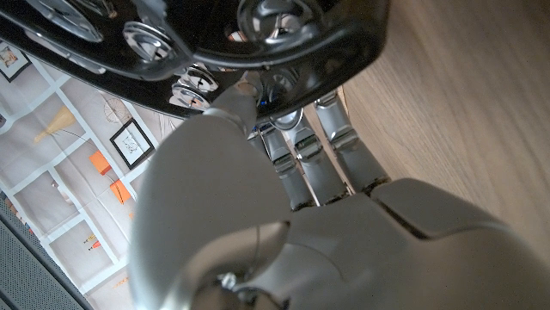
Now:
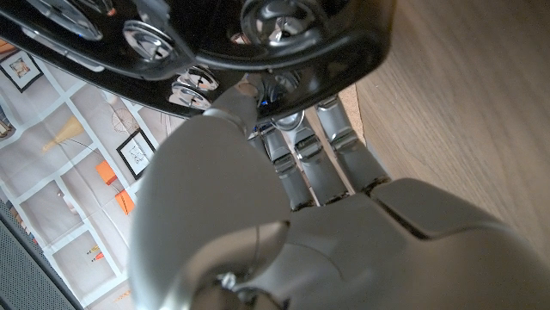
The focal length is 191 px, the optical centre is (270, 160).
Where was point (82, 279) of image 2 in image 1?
[79, 267]
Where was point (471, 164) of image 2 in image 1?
[439, 142]
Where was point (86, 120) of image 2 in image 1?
[78, 110]
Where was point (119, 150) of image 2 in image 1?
[113, 140]
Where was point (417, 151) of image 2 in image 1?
[395, 132]
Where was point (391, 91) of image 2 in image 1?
[370, 75]
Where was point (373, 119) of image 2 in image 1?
[356, 104]
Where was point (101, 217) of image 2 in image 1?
[97, 207]
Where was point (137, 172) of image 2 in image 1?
[131, 162]
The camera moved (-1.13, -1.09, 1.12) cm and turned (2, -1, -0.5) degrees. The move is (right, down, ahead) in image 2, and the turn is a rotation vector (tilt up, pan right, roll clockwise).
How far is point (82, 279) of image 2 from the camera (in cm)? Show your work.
Match in image 1: (79, 267)
Lens distortion: small, but non-square pixels can throw off triangulation
Depth: about 58.1 cm
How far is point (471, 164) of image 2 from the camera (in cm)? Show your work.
Match in image 1: (439, 142)
Lens distortion: small
Without the rotation = (439, 142) rotated by (-2, 1, 0.5) degrees = (445, 150)
Shift in x = 445 - 471 = -26 px
Pixels from centre = 445 - 270 = 175 px
Depth = (focal length * move right - pixels from centre * move ahead) / shift = (191 * (-1.13) - 175 * 1.12) / (-26) = (-215.83 - 196) / (-26) = -411.83 / (-26) = 15.8 cm
